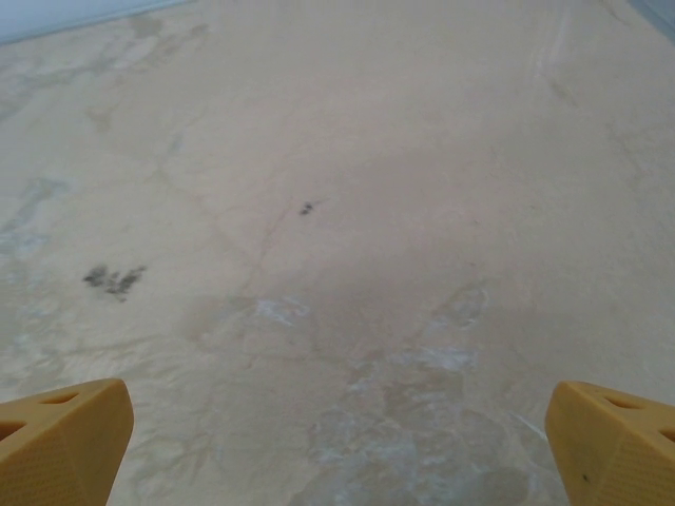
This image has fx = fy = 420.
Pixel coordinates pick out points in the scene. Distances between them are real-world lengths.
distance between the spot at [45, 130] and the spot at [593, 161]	33.1 cm
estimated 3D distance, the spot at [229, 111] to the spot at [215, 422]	18.5 cm
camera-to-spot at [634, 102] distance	21.4 cm
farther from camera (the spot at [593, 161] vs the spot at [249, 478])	The spot at [593, 161]
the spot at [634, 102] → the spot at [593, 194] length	6.9 cm
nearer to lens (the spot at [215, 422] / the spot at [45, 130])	The spot at [215, 422]
